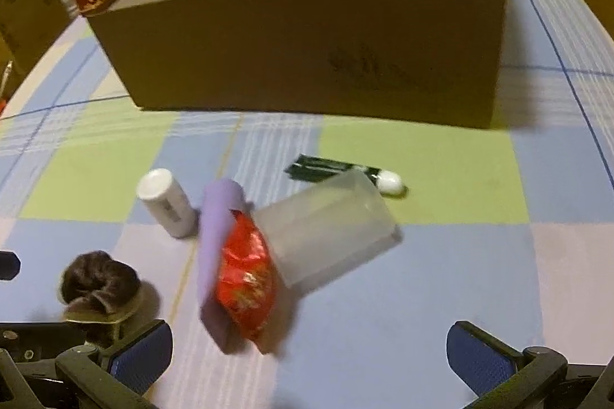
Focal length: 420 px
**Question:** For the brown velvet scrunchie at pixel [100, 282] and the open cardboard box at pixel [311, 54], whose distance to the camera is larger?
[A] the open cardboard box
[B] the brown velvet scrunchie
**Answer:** [A]

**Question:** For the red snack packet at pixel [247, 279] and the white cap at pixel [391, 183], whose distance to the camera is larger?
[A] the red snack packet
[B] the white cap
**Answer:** [B]

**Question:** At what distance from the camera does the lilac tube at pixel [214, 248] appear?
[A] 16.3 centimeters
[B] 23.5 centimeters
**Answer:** [B]

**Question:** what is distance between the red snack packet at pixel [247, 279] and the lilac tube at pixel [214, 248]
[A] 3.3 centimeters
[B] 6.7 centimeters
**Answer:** [A]

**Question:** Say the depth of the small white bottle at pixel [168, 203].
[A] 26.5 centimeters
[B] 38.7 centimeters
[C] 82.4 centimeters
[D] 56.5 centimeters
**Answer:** [A]

